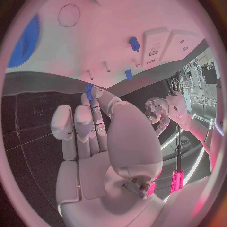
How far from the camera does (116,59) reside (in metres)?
0.127

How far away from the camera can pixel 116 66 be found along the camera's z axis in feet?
0.502

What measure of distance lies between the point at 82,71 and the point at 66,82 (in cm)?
5.1

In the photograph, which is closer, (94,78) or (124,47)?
(124,47)

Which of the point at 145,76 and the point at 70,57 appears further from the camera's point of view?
the point at 145,76

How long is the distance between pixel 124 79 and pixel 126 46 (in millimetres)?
162

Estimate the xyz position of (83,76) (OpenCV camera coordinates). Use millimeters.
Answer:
(-69, -75, 142)

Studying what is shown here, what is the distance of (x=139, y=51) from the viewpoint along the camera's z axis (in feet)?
0.362

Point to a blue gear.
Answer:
[26, 40]

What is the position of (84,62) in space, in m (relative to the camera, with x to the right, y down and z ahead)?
(-0.051, -0.079, 0.101)

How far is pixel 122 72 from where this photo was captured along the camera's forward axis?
0.196m

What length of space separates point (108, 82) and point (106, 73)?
0.076 meters

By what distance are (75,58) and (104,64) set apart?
6.8cm

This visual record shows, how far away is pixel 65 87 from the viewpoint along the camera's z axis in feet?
0.490

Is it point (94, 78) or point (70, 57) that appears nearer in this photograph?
point (70, 57)

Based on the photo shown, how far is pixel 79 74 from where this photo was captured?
0.128 m

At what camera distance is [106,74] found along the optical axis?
178 millimetres

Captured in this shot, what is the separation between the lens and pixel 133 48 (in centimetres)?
8.5
